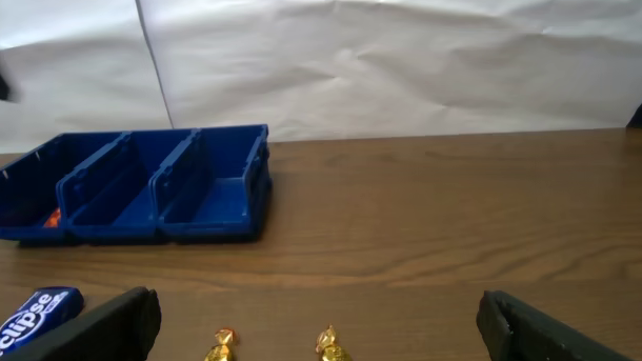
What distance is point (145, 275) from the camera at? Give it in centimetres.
~34.6cm
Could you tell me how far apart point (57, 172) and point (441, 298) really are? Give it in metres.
~0.485m
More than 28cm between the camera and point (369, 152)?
Yep
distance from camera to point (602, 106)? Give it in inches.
~22.6in
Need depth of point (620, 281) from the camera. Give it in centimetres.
~31.1cm
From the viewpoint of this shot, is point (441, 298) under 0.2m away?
Nope
